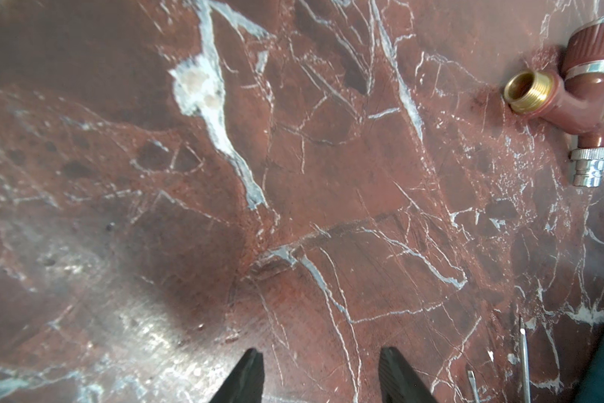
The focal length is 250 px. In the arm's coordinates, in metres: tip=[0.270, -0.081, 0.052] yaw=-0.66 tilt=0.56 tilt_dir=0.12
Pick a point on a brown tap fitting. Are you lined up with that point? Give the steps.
Brown tap fitting: at (570, 100)
Going straight down, the gripper lands at: (289, 311)
Error right in the picture ≈ 0.188 m
Error up in the picture ≈ 0.114 m
Picture right, in the arm's axes = (cos(yaw), sin(yaw)) = (cos(-0.66), sin(-0.66)) = (0.790, -0.613)
Picture up, in the arm's axes = (-sin(yaw), cos(yaw)) = (0.613, 0.790)
Move = error right · picture right + error up · picture up = 0.188 · (0.790, -0.613) + 0.114 · (0.613, 0.790) = (0.218, -0.025) m
Target = tip + move = (0.270, -0.081) + (0.218, -0.025) = (0.488, -0.106) m
Length of the move = √(0.218² + (-0.025)²) = 0.219 m
Lined up (within 0.02 m)? 0.219 ≥ 0.02, so no
